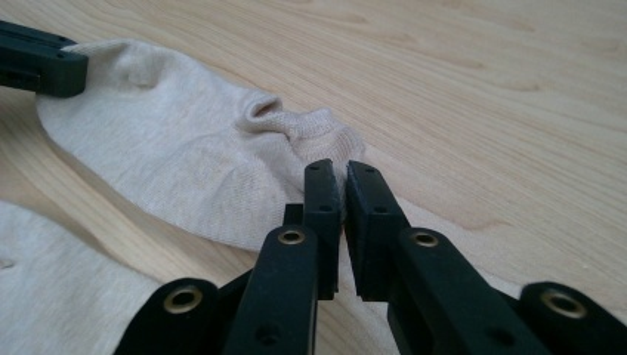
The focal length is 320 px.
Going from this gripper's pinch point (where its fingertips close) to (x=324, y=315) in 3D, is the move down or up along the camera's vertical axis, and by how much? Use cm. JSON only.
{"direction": "down", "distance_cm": 4.3}

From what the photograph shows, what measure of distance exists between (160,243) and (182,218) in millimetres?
20

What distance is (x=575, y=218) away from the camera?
13.4 cm

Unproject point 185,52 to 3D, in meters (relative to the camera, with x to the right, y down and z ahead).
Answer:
(-0.083, -0.081, 0.208)

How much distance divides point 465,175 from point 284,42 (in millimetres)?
141

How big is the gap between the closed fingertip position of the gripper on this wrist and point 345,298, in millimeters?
38

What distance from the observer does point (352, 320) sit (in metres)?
0.11

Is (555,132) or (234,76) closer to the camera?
(555,132)

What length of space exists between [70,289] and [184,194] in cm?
4.8

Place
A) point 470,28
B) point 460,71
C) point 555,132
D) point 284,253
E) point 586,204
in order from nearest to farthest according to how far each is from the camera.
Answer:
point 284,253 < point 586,204 < point 555,132 < point 460,71 < point 470,28

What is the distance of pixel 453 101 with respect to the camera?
0.580 feet

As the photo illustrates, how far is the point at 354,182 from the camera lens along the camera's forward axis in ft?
0.30

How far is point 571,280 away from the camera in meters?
0.12

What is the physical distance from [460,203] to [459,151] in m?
0.03

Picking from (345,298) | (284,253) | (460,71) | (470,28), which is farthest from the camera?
(470,28)

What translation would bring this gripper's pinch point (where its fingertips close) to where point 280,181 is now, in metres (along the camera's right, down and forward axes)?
(-0.022, -0.005, 0.019)

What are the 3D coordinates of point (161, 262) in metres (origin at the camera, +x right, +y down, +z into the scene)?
(-0.060, 0.034, 0.127)

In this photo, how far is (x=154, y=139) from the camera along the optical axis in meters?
0.16

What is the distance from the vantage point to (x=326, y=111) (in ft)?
0.54

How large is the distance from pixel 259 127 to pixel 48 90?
0.361 ft

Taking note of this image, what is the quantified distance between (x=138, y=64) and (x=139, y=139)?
0.05m

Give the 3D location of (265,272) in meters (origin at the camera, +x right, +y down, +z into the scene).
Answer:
(-0.009, 0.018, 0.061)

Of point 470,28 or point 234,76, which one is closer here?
point 234,76

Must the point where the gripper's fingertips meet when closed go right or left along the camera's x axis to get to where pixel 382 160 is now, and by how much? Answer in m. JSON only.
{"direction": "right", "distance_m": 0.024}

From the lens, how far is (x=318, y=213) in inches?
3.02

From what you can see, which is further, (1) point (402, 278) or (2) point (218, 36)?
(2) point (218, 36)

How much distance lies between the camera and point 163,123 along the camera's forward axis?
166 mm
